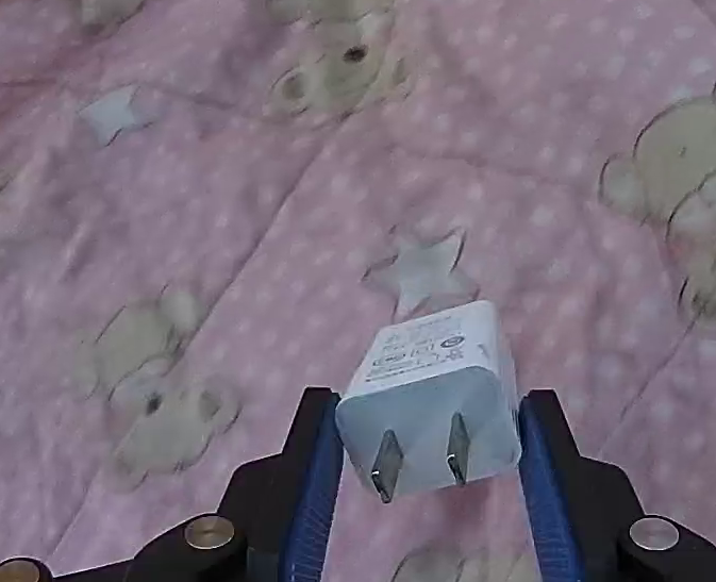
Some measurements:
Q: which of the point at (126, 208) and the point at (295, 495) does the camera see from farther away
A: point at (126, 208)
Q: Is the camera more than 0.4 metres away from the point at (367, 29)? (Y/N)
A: N
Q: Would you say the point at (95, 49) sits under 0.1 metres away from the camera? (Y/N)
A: N
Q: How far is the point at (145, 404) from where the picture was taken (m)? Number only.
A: 0.193
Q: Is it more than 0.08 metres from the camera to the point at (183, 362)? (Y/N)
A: Y
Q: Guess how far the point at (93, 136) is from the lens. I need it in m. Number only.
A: 0.222
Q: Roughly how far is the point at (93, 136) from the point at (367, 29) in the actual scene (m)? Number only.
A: 0.107
